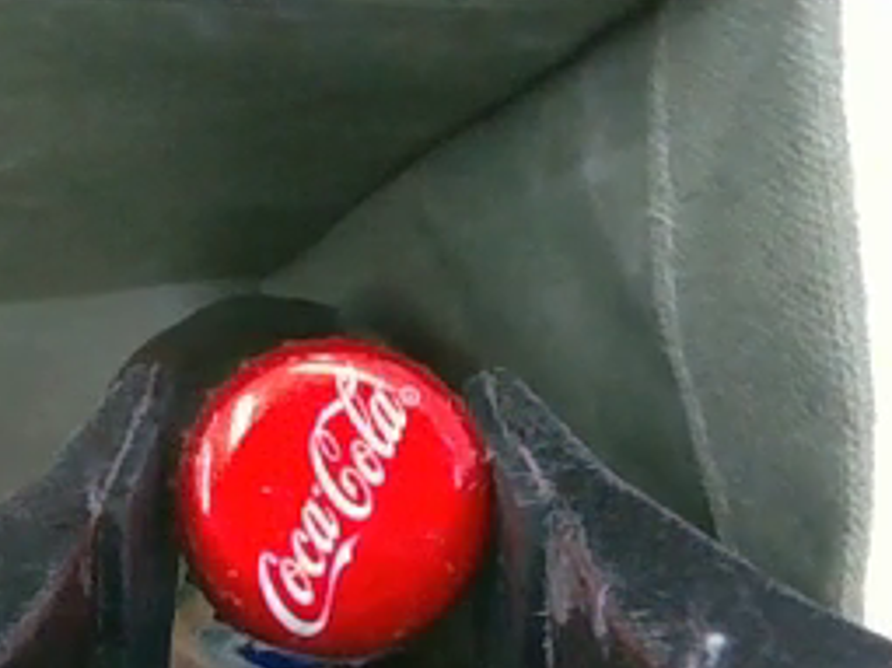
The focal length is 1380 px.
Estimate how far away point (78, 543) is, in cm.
9.5
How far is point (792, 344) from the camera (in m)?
0.122
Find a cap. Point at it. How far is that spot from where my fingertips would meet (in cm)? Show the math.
Where the fingertips would meet: pixel (327, 391), depth: about 15.0 cm
Cap: pixel (334, 463), depth: about 11.8 cm
Forward = object depth - fingertip depth = 11.8 - 15.0 = -3.2 cm
Right of the fingertips: about 0.1 cm
Down from the fingertips: about 0.3 cm
Straight-line distance = sqrt(forward^2 + right^2 + down^2) = sqrt((-3.2)^2 + 0.1^2 + 0.3^2) = 3.2 cm
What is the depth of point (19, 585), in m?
0.087
